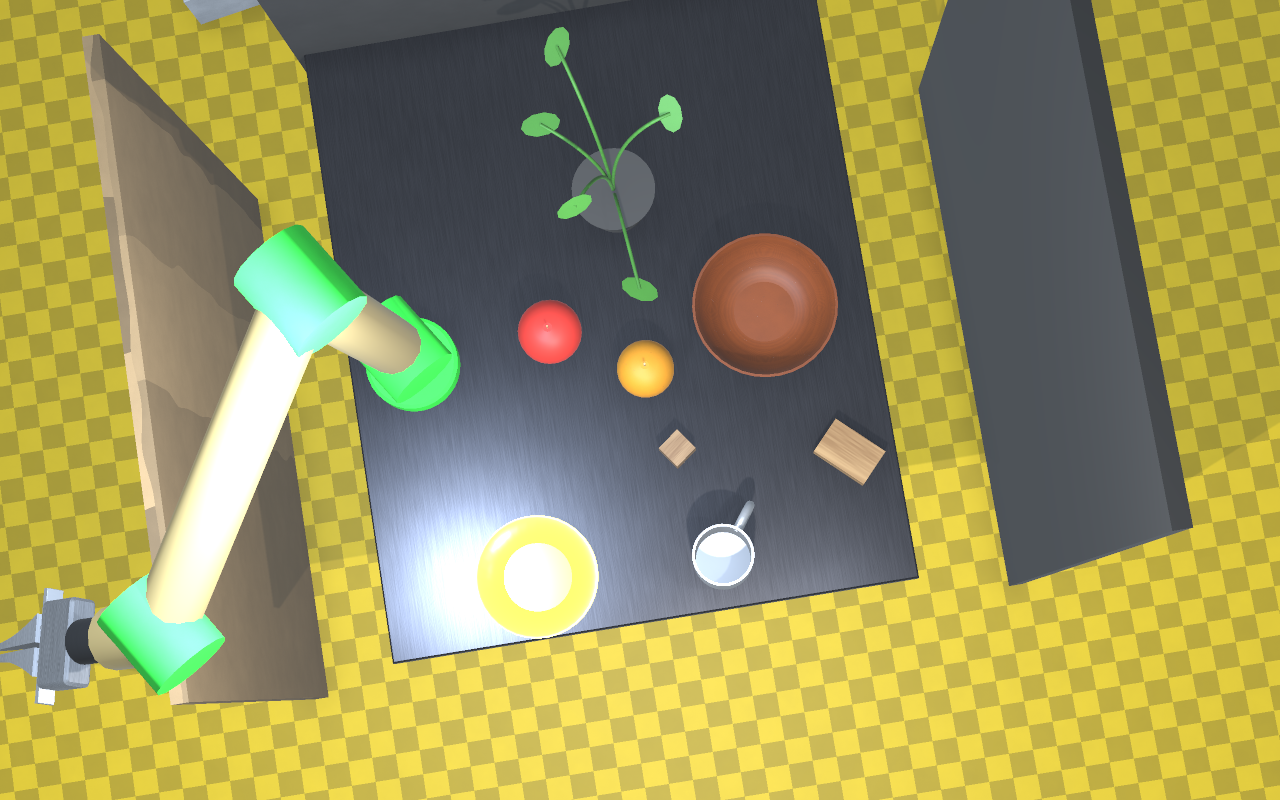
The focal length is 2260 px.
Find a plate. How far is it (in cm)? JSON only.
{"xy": [537, 576], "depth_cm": 261.1}
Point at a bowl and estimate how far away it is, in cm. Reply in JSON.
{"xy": [765, 305], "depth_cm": 264.1}
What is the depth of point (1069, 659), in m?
3.32
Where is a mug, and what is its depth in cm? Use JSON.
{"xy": [724, 553], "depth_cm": 260.6}
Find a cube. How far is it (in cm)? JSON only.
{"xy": [677, 449], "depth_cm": 259.7}
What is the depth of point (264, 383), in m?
2.03
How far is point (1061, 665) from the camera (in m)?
3.31
